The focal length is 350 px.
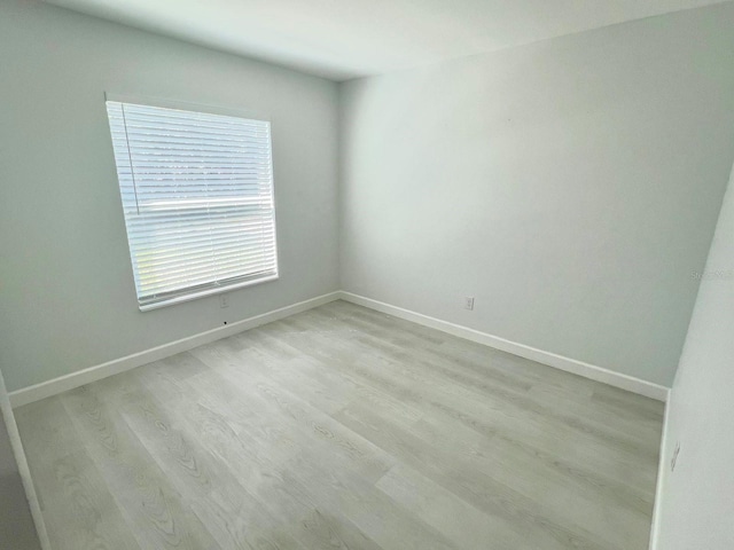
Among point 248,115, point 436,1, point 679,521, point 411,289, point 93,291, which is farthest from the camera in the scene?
point 411,289

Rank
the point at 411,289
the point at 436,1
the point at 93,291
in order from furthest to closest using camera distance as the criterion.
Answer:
the point at 411,289, the point at 93,291, the point at 436,1

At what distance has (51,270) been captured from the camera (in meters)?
2.17

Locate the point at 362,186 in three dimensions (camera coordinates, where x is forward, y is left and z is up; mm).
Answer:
(3672, 43, 943)

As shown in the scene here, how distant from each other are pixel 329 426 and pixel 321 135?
111 inches

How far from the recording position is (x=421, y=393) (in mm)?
2354

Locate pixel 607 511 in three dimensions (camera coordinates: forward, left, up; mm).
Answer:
(1526, -1059, -1044)

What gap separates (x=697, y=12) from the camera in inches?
73.5

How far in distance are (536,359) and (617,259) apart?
0.97m

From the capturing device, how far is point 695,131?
196 cm

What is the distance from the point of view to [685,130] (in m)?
1.99

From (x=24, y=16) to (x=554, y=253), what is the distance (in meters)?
3.57

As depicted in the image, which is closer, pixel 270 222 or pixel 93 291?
pixel 93 291

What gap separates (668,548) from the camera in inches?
43.6

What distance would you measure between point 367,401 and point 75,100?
260 cm

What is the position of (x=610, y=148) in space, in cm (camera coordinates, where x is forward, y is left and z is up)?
(223, -157, 81)

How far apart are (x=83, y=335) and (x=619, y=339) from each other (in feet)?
12.1

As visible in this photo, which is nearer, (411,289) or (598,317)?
(598,317)

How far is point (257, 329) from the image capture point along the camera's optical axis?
3307mm

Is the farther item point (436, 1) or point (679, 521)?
point (436, 1)

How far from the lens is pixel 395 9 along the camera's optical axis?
1902mm

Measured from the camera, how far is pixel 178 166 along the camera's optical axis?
2.60 meters

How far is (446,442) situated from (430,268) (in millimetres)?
1726
